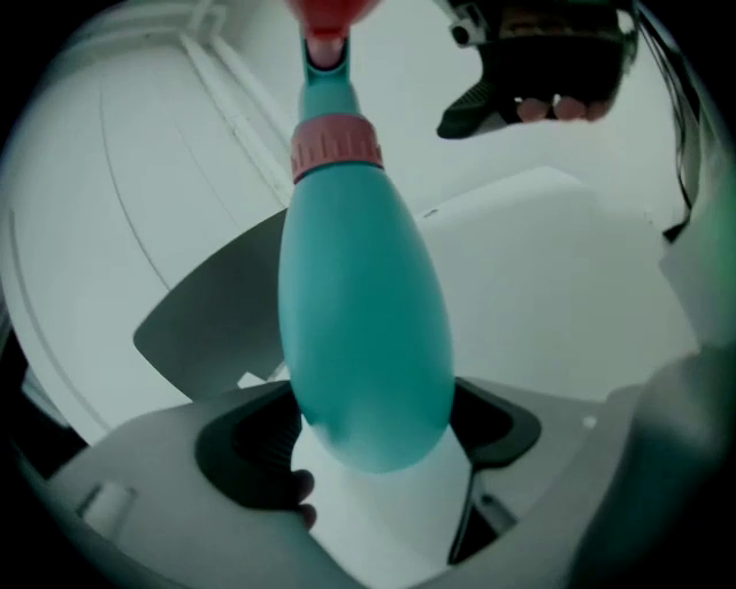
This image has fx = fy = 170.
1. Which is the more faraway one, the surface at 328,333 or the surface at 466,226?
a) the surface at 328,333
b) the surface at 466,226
b
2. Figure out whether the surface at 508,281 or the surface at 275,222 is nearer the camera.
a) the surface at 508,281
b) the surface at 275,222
a
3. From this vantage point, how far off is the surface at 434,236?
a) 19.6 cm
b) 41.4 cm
b
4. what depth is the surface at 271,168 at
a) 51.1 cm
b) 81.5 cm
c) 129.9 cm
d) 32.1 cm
a
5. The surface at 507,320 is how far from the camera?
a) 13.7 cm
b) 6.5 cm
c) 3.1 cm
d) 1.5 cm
a
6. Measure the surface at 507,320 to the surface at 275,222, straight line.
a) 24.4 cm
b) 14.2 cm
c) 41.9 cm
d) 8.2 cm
c
